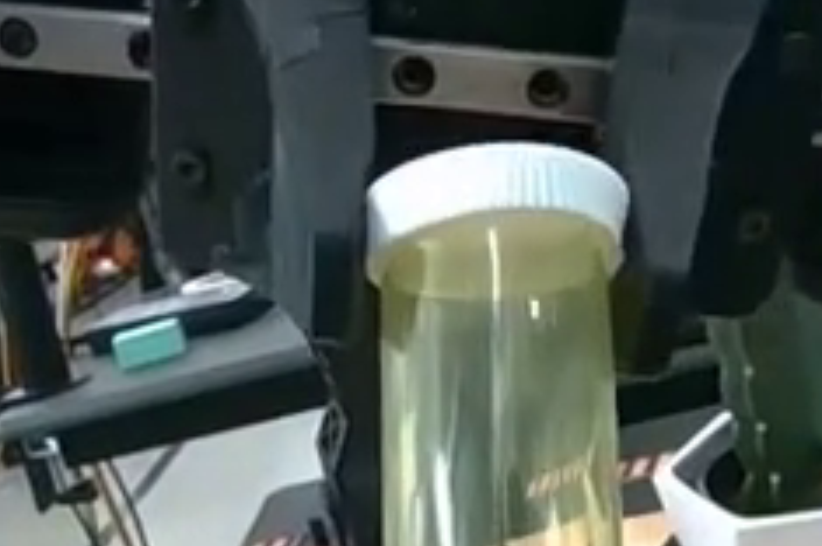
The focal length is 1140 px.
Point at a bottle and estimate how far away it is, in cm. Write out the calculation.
Position in the image: (501, 523)
Edge pixels: (389, 519), (619, 514)
Size in pixels = √((619 − 389)² + (519 − 514)²) = 230 px
True size ≈ 2.1 cm
Depth = focal length × true size / size in pixels = 1140 × 2.1 / 230 = 10.4 cm
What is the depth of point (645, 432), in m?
0.924
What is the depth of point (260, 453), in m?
3.729
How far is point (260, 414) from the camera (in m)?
0.977
